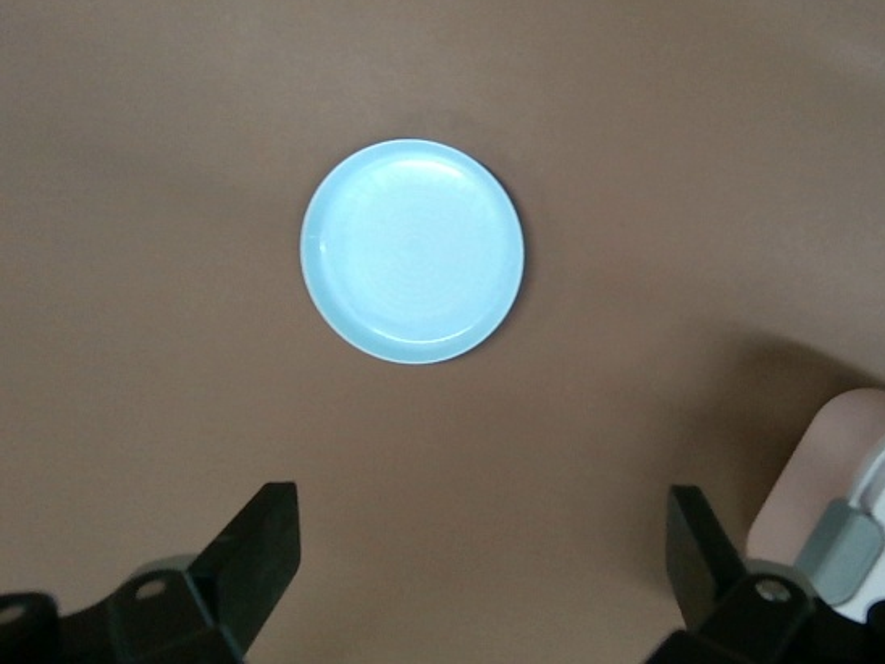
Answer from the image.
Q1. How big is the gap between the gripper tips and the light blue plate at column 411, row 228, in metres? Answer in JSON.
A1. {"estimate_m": 0.385}

